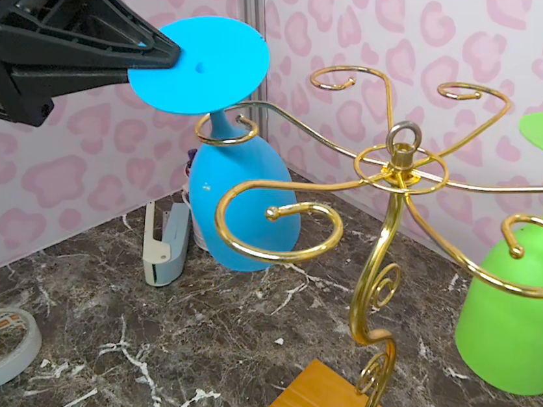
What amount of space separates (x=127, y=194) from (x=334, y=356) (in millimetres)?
502

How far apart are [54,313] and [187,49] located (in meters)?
0.468

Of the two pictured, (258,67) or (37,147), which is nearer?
(258,67)

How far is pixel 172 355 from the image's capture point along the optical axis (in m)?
0.555

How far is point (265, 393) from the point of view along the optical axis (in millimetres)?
504

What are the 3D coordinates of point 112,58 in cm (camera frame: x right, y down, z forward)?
(-7.9, -7.1, 25.0)

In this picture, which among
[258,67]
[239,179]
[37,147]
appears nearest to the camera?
[258,67]

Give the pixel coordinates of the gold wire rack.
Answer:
[405,181]

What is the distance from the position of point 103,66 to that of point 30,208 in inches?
23.15

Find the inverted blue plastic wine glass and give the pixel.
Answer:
(243, 208)

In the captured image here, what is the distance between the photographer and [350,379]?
507 mm

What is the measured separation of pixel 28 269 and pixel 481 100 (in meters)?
0.670

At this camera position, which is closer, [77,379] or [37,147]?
[77,379]

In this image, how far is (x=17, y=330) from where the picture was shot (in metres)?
0.598

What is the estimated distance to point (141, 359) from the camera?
1.818 ft

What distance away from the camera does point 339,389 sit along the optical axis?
0.475 meters

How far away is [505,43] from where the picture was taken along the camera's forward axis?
519mm

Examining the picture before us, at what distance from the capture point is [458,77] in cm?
58.4

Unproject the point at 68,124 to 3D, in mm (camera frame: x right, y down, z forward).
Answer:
(-300, -115, 751)
